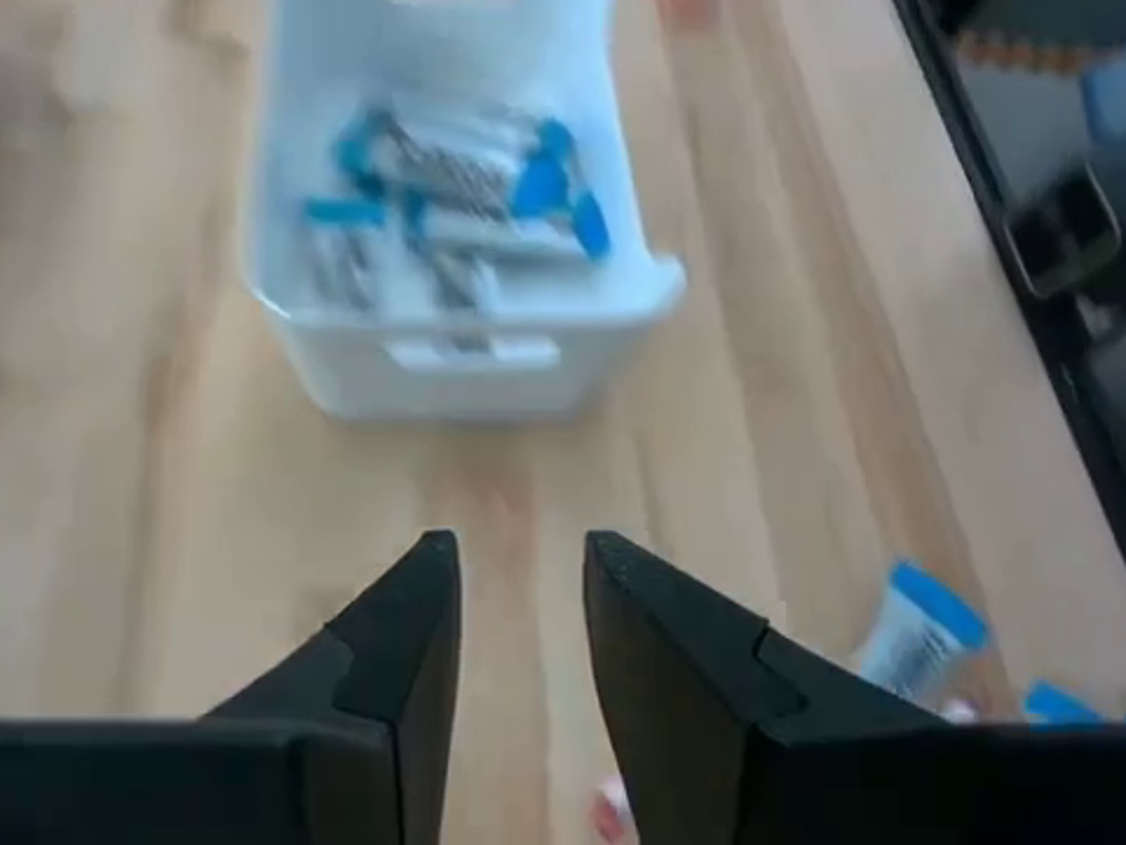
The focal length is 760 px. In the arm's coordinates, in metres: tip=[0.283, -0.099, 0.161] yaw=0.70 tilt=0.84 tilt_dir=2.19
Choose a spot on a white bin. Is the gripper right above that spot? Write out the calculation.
White bin: pixel (503, 50)
Where the gripper would land: (446, 717)
Offset right in the picture ~ 0.022 m
Offset up in the picture ~ 0.286 m
Picture right, in the arm's axes = (cos(yaw), sin(yaw)) = (cos(0.70), sin(0.70)) = (0.765, 0.644)
Picture up, in the arm's axes = (-sin(yaw), cos(yaw)) = (-0.644, 0.765)
Move = offset right * picture right + offset up * picture up = 0.022 * (0.765, 0.644) + 0.286 * (-0.644, 0.765) = (-0.167, 0.233) m
New position = tip + move = (0.283, -0.099) + (-0.167, 0.233) = (0.116, 0.134) m
Distance to move = sqrt((-0.167)**2 + 0.233**2) = 0.287 m
Lined up (within 0.02 m)? 0.287 >= 0.02, so no
